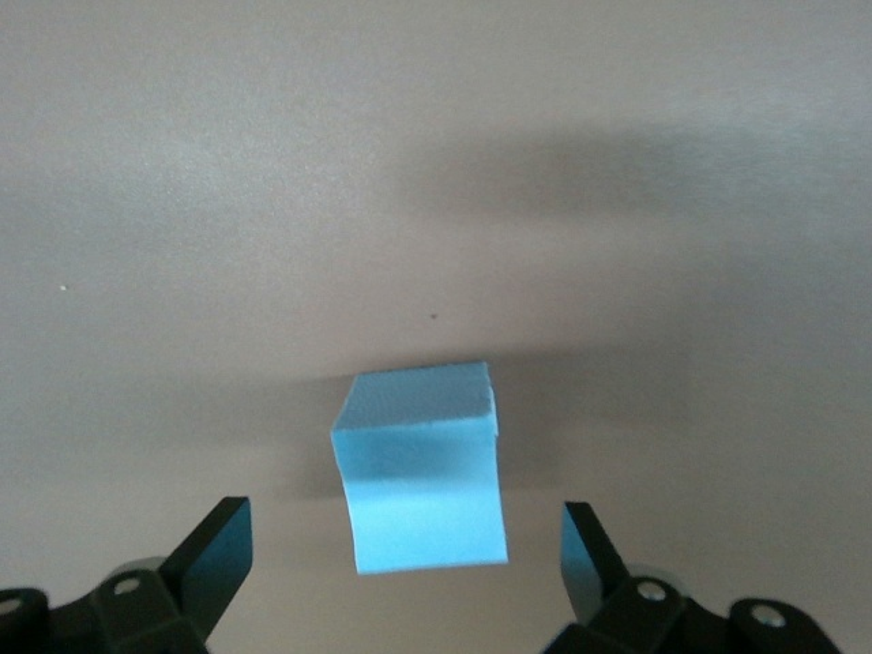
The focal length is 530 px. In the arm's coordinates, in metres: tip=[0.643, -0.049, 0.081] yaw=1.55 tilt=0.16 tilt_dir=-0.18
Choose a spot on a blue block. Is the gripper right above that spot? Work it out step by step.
Blue block: at (420, 470)
Spot straight below the gripper: (413, 490)
Offset right in the picture ≈ 0.002 m
Offset up in the picture ≈ 0.008 m
Picture right, in the arm's axes = (cos(yaw), sin(yaw)) = (cos(1.55), sin(1.55)) = (0.021, 1.000)
Picture up, in the arm's axes = (-sin(yaw), cos(yaw)) = (-1.000, 0.021)
Move = offset right × picture right + offset up × picture up = 0.002 × (0.021, 1.000) + 0.008 × (-1.000, 0.021) = (-0.008, 0.002) m
New position = tip + move = (0.643, -0.049) + (-0.008, 0.002) = (0.635, -0.047) m
Length of the move = √((-0.008)² + 0.002²) = 0.008 m
Lined up (within 0.02 m)? 0.008 < 0.02, so yes
